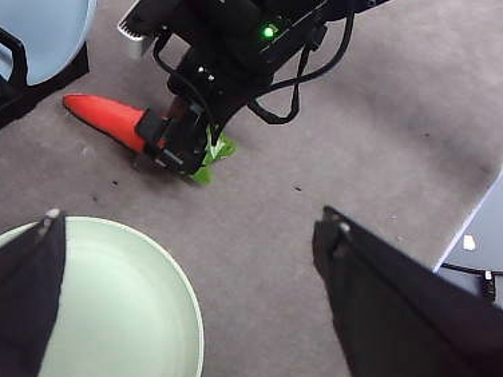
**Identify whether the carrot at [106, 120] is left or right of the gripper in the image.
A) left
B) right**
A) left

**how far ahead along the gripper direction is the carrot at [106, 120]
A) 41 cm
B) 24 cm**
A) 41 cm

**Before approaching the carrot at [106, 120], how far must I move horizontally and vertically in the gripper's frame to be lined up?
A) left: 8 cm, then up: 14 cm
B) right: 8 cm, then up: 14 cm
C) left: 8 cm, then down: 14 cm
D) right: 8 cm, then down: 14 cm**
C) left: 8 cm, then down: 14 cm

